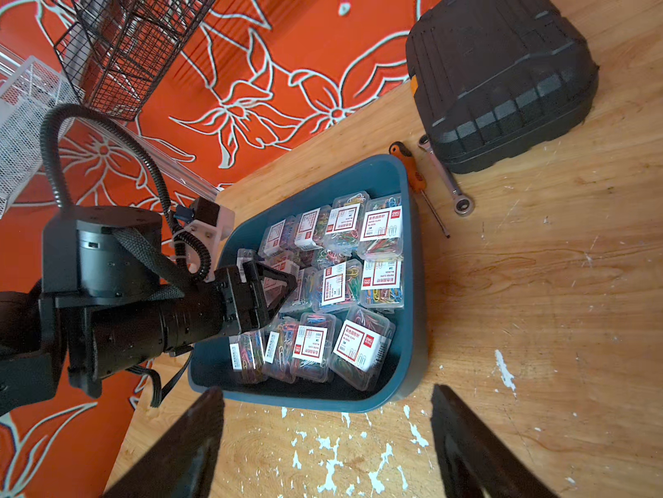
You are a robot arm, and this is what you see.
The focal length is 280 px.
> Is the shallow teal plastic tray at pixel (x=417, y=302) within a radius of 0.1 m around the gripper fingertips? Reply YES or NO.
NO
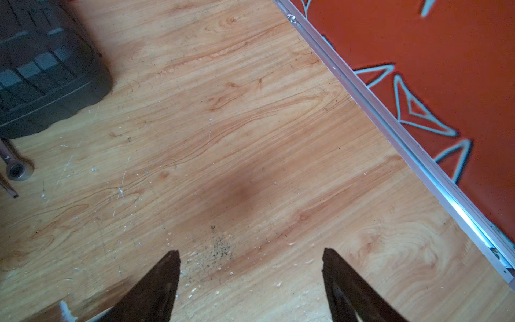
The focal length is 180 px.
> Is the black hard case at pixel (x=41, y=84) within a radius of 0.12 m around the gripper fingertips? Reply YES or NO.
NO
